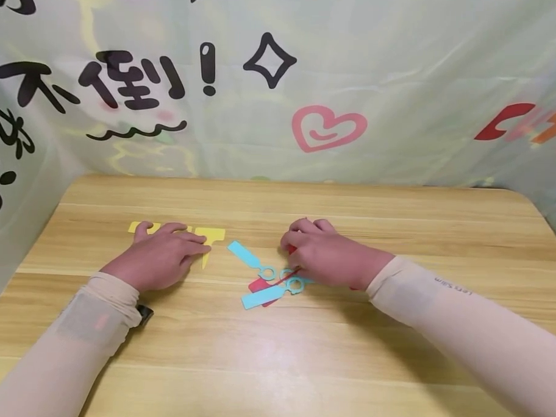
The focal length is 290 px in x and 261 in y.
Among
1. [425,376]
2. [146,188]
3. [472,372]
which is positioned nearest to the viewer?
[472,372]

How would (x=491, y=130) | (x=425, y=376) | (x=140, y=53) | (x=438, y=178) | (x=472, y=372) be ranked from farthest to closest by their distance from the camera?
(x=438, y=178)
(x=491, y=130)
(x=425, y=376)
(x=140, y=53)
(x=472, y=372)

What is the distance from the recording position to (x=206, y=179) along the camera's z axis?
63.6cm

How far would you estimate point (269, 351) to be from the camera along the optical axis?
42.2cm

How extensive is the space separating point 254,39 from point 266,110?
4.68 inches

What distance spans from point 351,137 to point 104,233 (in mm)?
500

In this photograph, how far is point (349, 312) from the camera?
1.530 feet

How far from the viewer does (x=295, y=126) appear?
0.492m

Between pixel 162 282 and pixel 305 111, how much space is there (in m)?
0.365

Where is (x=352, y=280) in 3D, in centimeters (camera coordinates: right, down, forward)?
(9.7, 10.5, 38.6)

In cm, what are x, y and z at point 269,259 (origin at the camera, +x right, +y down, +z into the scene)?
(-1.7, 10.3, 51.6)

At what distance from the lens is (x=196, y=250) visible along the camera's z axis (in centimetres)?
46.3

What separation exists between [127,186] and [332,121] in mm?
444

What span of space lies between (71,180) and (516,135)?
2.847ft

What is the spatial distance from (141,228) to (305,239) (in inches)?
10.51

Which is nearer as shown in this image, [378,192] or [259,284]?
[259,284]

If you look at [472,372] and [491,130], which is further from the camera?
[491,130]

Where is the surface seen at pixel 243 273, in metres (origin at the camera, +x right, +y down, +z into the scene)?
(-0.062, 0.127, 0.496)

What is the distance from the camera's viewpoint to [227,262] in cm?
50.6

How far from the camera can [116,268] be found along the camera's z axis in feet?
1.193

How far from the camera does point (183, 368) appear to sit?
38.8cm

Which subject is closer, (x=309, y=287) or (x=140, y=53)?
(x=140, y=53)

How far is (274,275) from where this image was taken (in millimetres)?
495
